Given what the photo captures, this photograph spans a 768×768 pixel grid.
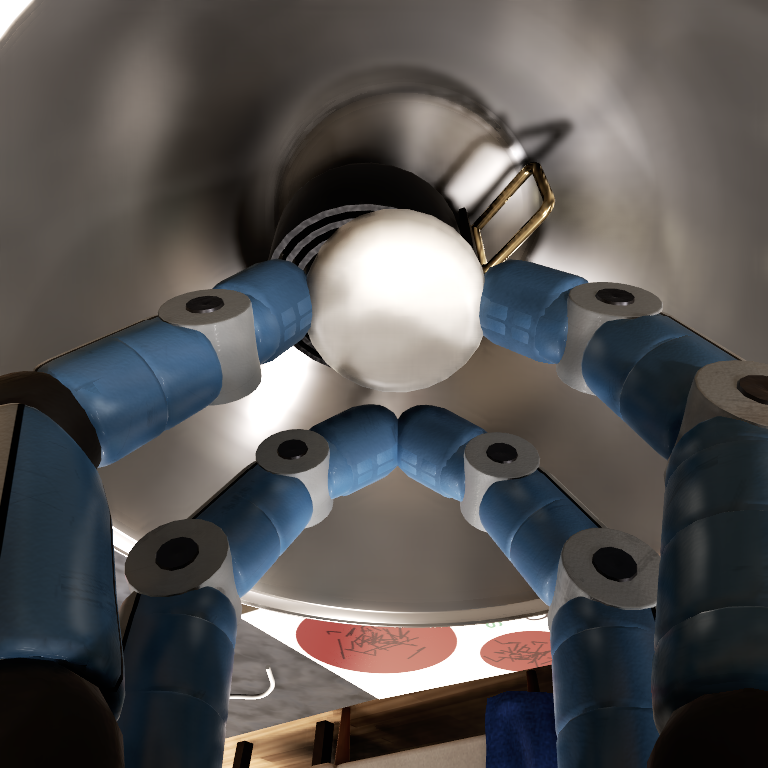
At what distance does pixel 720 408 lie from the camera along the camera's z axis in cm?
7.3

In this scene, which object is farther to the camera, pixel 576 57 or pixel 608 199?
pixel 608 199

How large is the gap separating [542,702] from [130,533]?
150.9 centimetres

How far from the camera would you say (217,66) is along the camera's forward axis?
0.185 meters

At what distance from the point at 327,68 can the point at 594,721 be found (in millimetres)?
207

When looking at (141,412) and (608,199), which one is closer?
(141,412)

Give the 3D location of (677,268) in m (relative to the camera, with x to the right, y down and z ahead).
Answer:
(0.108, -0.043, 0.215)

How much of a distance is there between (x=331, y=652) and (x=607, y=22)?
1.666 ft

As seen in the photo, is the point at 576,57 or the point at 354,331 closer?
the point at 354,331

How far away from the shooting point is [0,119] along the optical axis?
0.132 metres

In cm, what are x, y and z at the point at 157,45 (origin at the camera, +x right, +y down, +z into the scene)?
(-6.3, -9.4, 16.2)

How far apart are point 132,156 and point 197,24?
0.167 feet

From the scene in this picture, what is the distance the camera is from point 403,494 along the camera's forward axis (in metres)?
0.287

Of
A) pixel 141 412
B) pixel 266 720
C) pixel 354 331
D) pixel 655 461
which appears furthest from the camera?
pixel 266 720

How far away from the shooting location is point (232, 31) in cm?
17.4

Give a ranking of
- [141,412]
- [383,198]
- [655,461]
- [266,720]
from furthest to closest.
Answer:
[266,720] → [655,461] → [383,198] → [141,412]

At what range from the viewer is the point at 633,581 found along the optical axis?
0.314 ft

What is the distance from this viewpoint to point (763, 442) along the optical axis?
2.59 inches

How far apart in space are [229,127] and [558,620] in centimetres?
19.6

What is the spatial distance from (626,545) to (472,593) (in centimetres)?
16.6

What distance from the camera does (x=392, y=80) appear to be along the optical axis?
8.52 inches

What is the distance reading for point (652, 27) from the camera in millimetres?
151

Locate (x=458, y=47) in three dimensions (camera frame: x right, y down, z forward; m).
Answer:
(0.025, -0.113, 0.195)
